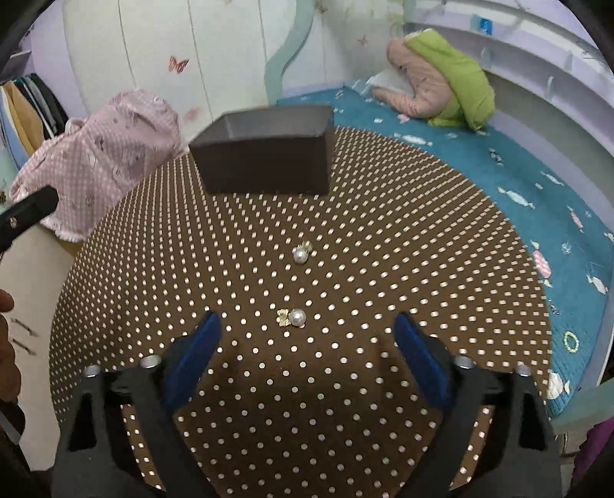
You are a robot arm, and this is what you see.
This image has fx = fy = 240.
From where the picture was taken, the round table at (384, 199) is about 0.226 m away.
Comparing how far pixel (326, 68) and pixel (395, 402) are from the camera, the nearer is pixel (395, 402).
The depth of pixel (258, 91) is 1.234 m.
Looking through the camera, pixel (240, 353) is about 0.144 m away.
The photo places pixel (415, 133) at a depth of 0.915 m.
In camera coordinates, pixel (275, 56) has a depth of 1.083 m.
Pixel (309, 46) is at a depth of 1.097 m.
